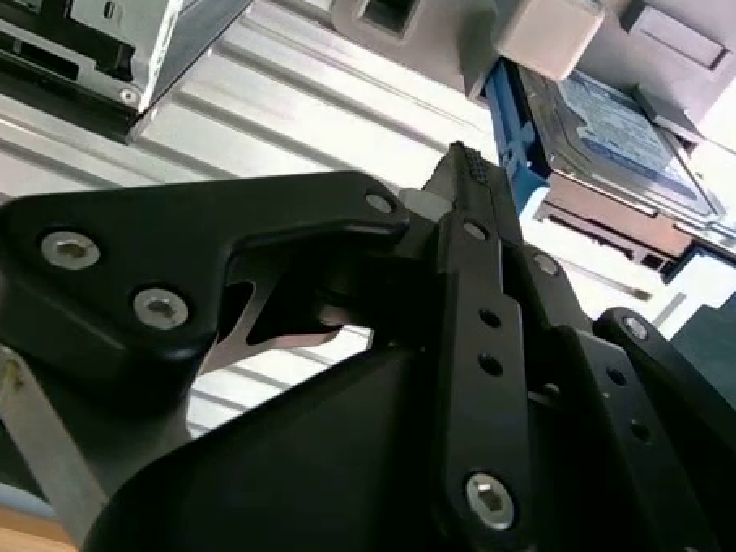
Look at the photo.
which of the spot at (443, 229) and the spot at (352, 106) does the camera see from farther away The spot at (352, 106)
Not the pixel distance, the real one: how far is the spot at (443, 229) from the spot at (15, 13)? 156 mm
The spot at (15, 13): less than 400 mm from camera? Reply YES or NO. YES
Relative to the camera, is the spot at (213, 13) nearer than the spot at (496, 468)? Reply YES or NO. NO
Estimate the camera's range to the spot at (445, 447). 69 mm
